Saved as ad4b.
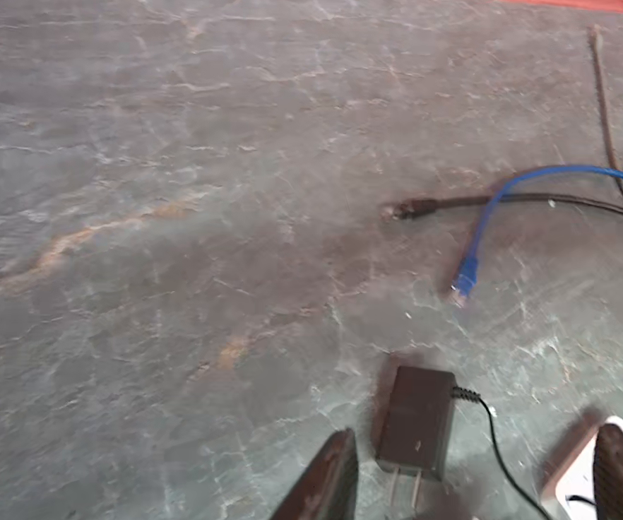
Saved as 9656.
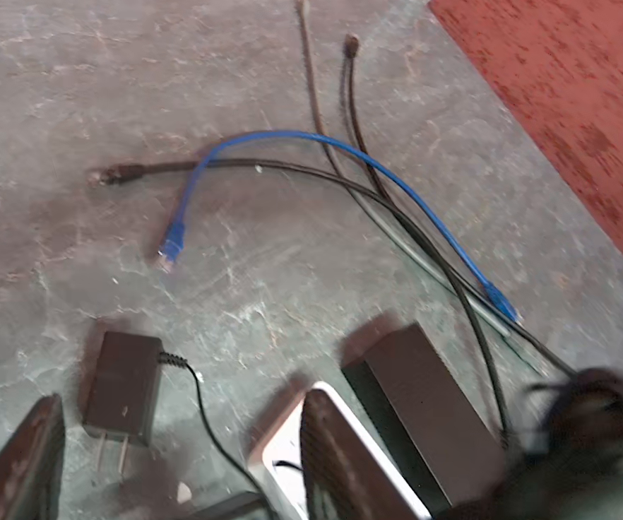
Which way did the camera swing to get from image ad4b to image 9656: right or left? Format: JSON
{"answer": "right"}
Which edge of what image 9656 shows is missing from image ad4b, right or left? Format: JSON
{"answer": "right"}
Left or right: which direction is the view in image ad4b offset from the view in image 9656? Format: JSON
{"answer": "left"}
